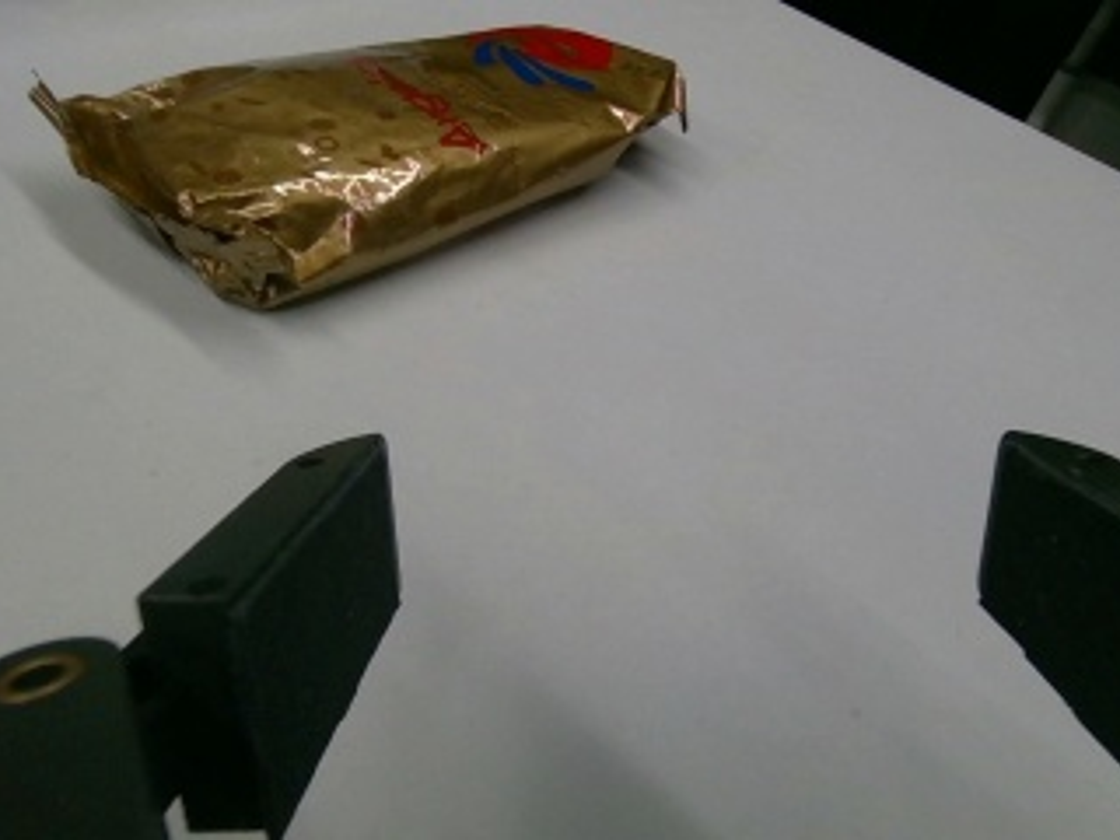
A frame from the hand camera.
**depth of the packet
(A) 313 mm
(B) 195 mm**
B

**The length of the packet is what?
(A) 579 mm
(B) 144 mm
(C) 289 mm
(D) 1162 mm**
B

